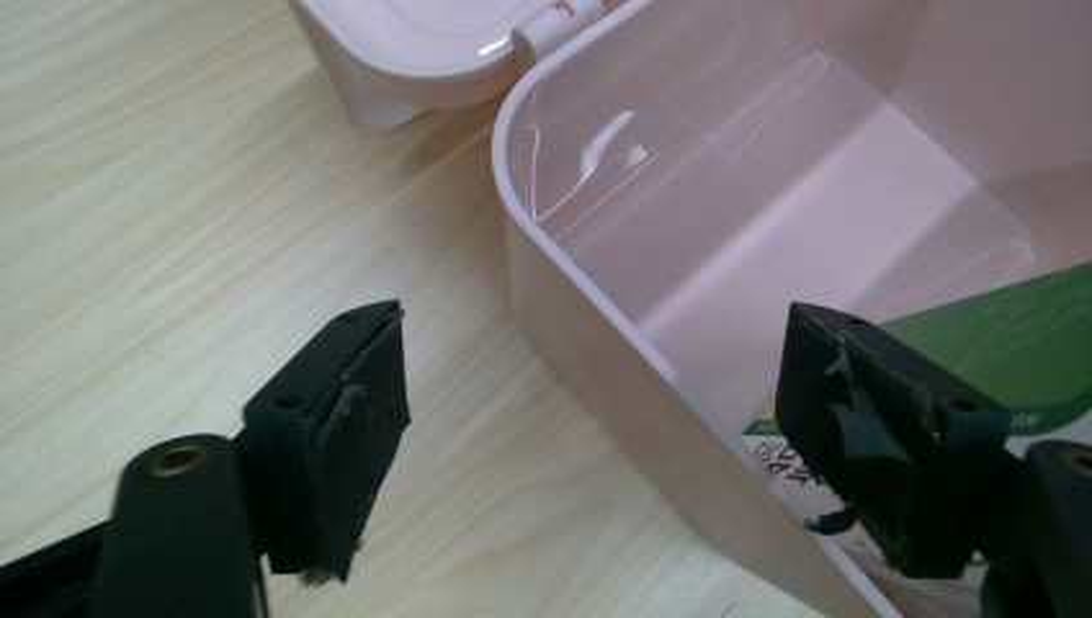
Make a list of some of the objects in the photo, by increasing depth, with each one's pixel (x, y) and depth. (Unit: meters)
1. green and white package: [1026, 346]; 0.129 m
2. pink plastic bin: [678, 176]; 0.250 m

